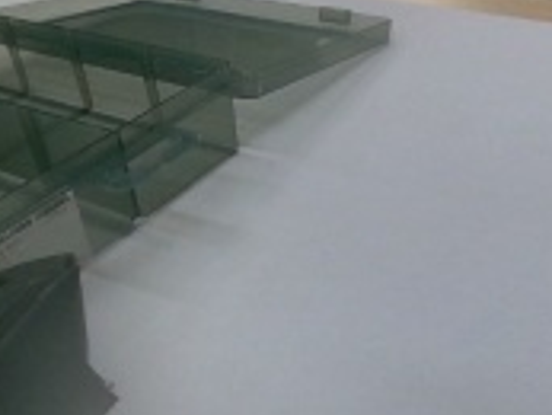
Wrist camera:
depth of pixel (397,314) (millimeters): 215
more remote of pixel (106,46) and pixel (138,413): pixel (106,46)
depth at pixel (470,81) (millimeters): 344
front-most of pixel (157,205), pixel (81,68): pixel (157,205)
